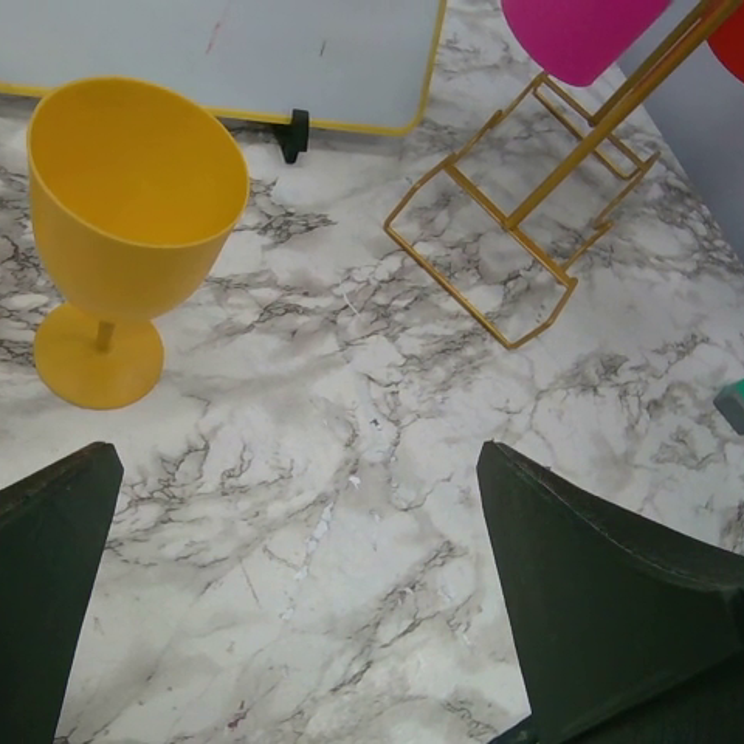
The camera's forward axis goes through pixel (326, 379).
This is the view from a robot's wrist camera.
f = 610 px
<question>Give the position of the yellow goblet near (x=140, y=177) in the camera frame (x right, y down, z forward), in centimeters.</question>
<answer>[-8.6, -9.3, 27.9]</answer>
